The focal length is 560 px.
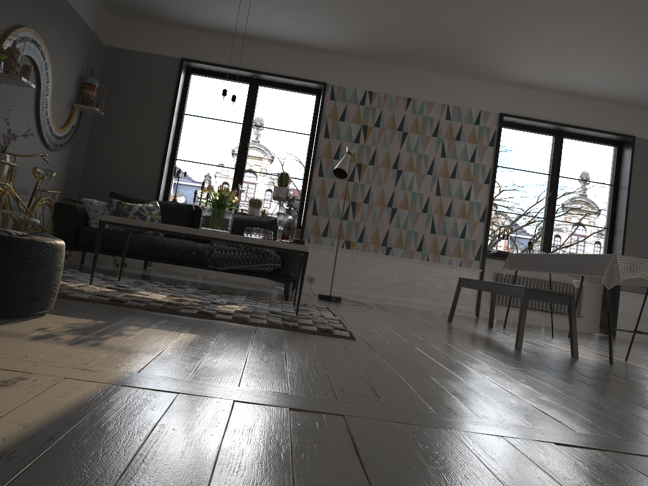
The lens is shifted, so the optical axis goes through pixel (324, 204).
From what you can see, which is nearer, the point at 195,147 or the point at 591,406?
the point at 591,406

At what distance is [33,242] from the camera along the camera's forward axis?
7.69 feet

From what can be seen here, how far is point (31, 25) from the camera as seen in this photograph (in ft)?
16.5

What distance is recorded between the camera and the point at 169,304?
343 cm

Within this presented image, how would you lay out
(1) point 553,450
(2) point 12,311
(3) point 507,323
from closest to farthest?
(1) point 553,450
(2) point 12,311
(3) point 507,323

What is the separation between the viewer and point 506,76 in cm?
693

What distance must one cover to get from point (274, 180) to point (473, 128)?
31215mm

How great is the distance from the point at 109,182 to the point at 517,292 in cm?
486

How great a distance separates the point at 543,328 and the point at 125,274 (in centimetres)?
485

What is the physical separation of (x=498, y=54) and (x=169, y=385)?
18.7ft

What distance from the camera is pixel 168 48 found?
274 inches

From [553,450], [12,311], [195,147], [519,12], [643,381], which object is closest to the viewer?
[553,450]

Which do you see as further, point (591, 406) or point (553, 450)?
point (591, 406)

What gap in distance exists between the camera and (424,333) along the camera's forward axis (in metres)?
4.19

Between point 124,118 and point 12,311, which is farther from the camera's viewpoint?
point 124,118

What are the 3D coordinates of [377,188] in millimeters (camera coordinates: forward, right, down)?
(7020, 670, -207)

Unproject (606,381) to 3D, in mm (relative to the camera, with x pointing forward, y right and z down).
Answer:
(3120, 1575, 984)

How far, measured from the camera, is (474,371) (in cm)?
277

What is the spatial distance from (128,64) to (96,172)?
1390mm

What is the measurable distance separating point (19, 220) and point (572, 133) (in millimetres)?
6585

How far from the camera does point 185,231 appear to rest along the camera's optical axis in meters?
3.88

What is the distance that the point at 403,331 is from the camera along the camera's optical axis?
4106 millimetres

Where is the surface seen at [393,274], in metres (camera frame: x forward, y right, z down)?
(6.94, 0.86, 0.86)
